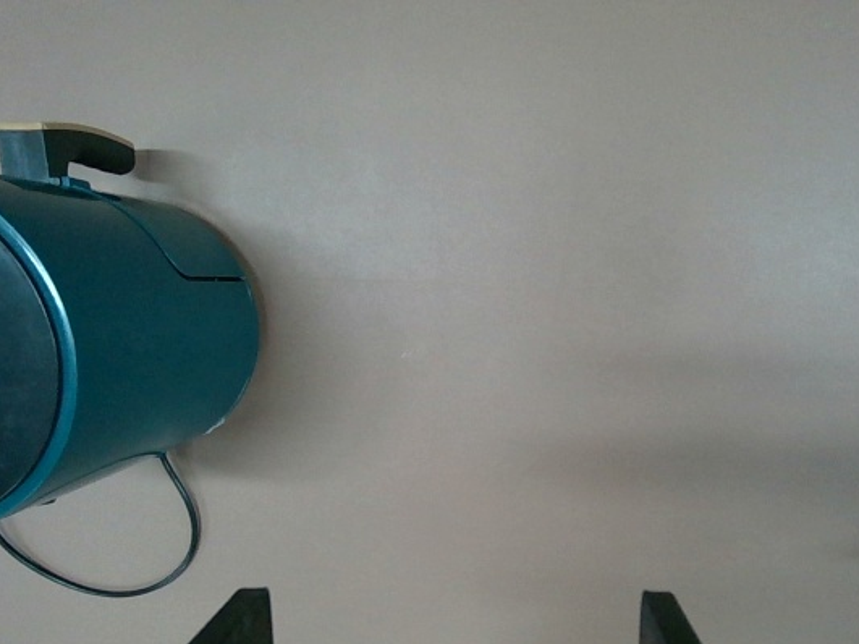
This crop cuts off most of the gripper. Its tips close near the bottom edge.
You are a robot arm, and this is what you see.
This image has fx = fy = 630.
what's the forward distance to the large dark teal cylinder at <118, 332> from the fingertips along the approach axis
23.2 cm
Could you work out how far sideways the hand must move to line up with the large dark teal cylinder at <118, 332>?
22.5 cm to the left
